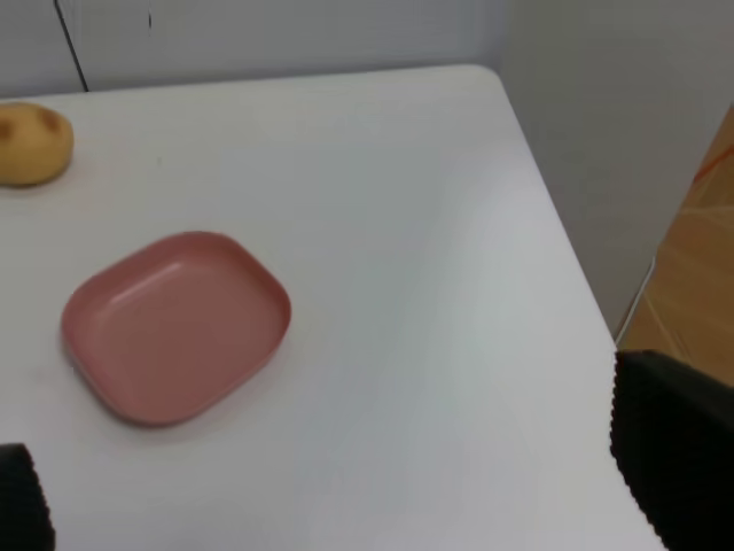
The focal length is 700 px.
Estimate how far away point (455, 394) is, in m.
0.446
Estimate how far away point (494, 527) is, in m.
0.391
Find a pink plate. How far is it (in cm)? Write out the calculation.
Location: (172, 326)
Edge pixels: (88, 385), (262, 265)
Apparent size = √((262 - 88)² + (385 - 265)²) = 211 px
Real size ≈ 13.8 cm
Depth = focal length · real size / apparent size = 700 · 13.8 / 211 = 45.8 cm
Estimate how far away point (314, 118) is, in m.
0.631
